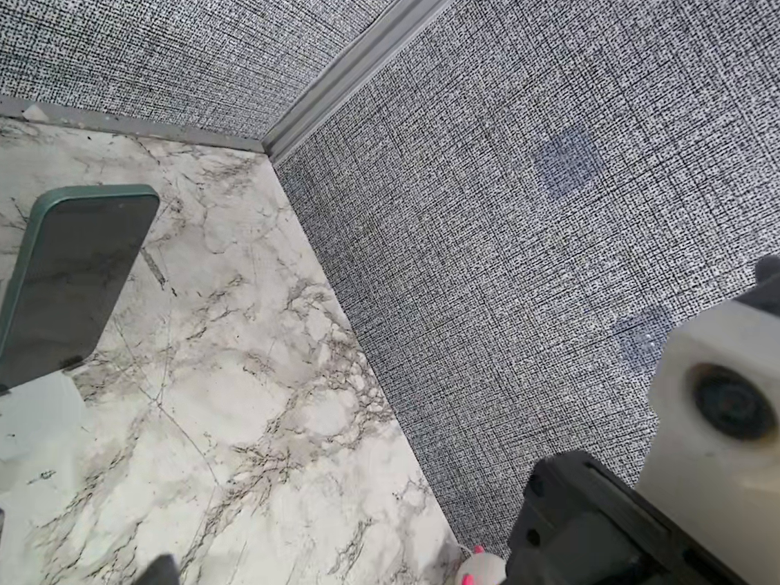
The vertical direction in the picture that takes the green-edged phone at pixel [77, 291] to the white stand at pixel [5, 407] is down.
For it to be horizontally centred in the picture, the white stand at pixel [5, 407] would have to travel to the right.
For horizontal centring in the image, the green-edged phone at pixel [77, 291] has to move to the right.
